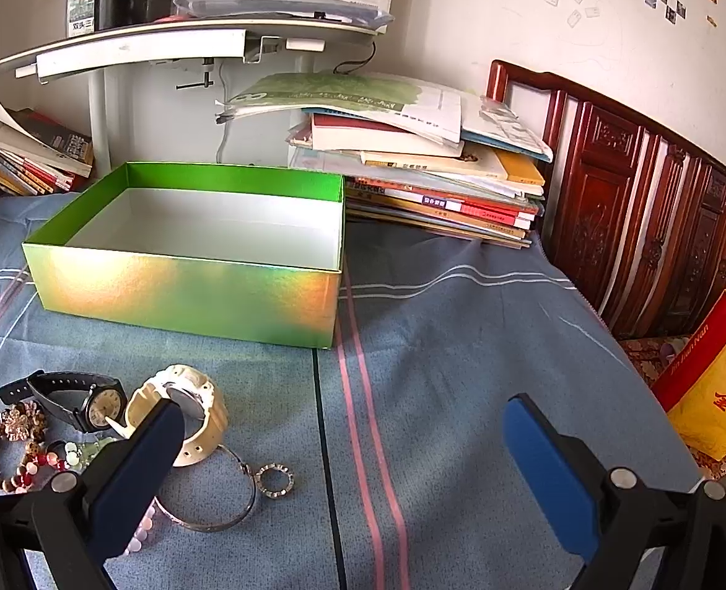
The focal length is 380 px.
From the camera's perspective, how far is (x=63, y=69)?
248 millimetres

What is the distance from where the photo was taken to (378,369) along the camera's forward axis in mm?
277

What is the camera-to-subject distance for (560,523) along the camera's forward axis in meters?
0.068

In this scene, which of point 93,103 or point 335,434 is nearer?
point 335,434

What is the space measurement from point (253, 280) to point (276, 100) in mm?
216

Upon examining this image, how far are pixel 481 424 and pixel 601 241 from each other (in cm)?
72.9

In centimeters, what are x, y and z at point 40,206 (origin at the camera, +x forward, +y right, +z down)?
(40.3, -47.5, -13.1)

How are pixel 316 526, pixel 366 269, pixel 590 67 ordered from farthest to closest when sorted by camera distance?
pixel 590 67 → pixel 366 269 → pixel 316 526

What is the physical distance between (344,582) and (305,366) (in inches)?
6.24

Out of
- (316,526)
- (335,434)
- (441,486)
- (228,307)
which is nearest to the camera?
(316,526)

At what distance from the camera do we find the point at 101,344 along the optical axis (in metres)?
0.253

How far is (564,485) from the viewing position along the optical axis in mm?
71

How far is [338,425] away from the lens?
0.239 metres

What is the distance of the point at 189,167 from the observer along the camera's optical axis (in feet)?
1.283

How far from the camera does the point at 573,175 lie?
26.53 inches

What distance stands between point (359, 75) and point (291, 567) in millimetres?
544

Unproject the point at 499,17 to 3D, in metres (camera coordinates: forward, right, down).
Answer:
(0.513, 0.249, -0.488)

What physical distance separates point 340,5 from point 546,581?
0.509 meters

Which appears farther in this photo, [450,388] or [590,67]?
[590,67]

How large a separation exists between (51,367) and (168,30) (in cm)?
31.5

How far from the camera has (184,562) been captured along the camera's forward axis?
0.146 m

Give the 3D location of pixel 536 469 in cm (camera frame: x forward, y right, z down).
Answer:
(8.5, 4.6, 4.5)
